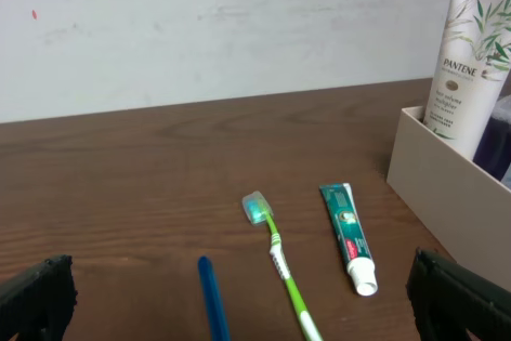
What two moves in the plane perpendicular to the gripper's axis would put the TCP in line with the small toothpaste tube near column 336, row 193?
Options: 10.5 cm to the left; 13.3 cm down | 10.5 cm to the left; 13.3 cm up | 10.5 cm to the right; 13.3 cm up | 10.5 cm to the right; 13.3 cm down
10.5 cm to the right; 13.3 cm down
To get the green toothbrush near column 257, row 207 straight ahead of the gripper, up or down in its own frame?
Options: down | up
down
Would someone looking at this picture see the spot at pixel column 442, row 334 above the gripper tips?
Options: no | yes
no
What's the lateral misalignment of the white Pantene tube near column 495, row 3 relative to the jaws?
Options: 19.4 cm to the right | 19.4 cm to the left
19.4 cm to the right
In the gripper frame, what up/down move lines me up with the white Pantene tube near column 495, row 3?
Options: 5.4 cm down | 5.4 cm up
5.4 cm up
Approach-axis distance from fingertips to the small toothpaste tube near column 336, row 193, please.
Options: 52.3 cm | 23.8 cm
23.8 cm
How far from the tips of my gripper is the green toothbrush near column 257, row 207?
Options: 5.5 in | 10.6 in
10.6 in
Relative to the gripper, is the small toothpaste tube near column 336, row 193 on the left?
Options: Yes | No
No
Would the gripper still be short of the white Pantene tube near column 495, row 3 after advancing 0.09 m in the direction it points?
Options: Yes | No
Yes
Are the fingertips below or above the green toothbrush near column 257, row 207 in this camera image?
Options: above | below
below
